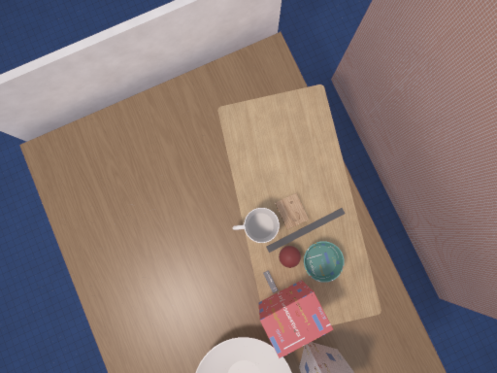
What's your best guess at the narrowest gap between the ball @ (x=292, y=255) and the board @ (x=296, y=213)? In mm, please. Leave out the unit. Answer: 43
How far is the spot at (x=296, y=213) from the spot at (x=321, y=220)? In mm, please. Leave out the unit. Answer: 70
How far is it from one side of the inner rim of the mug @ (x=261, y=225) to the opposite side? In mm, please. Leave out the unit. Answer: 81
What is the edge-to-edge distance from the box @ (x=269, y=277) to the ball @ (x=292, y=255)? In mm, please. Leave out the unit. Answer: 40
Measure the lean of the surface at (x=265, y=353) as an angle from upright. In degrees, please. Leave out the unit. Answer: 44
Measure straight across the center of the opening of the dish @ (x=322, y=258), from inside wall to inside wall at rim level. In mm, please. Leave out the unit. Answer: 98
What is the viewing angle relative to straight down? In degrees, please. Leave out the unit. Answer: 7
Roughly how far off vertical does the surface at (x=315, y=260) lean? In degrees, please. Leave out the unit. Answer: 90
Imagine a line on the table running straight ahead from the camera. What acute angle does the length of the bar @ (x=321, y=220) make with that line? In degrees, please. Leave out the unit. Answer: 68
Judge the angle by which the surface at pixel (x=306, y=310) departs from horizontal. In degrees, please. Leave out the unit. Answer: 0
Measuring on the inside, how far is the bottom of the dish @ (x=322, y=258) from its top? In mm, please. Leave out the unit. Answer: 39
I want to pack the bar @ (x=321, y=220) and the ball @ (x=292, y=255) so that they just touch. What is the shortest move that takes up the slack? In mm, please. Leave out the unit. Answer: 10
